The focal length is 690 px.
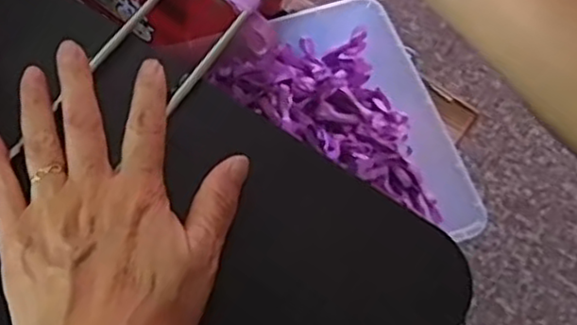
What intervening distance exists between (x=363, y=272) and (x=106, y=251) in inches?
11.58

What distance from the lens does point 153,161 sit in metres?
0.315

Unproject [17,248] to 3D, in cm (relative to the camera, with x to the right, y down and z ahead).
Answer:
(-11.9, 3.8, 28.9)

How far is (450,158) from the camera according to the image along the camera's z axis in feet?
2.535

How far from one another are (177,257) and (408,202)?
1.775 ft

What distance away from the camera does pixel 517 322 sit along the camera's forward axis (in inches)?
45.11

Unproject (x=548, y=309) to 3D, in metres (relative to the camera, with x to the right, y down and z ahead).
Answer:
(0.388, 0.225, 1.167)

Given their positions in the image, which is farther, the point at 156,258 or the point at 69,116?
the point at 69,116

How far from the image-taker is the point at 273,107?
0.775 meters

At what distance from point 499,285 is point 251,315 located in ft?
2.442

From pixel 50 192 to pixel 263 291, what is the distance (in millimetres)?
253

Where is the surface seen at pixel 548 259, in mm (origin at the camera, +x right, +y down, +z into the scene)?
(397, 151, 1193)

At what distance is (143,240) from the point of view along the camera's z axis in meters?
0.290

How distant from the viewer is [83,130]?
32.0 centimetres

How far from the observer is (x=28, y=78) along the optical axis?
0.332 meters

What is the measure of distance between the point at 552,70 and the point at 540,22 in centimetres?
2.7

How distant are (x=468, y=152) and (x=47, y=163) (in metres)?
1.013

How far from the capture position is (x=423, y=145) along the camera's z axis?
2.680ft

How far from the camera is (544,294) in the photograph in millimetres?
1174
